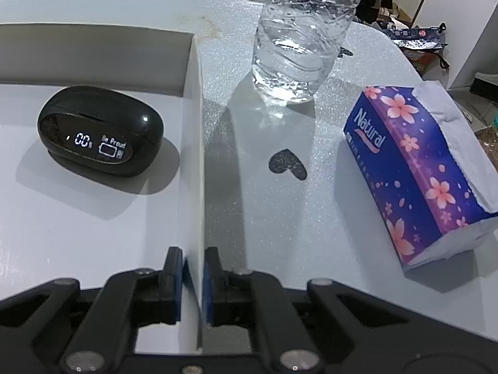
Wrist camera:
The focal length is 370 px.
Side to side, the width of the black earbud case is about 5 centimetres.
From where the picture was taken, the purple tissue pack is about 18 centimetres away.
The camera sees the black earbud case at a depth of 19 centimetres.
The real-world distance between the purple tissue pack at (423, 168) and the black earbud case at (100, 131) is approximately 18 centimetres.
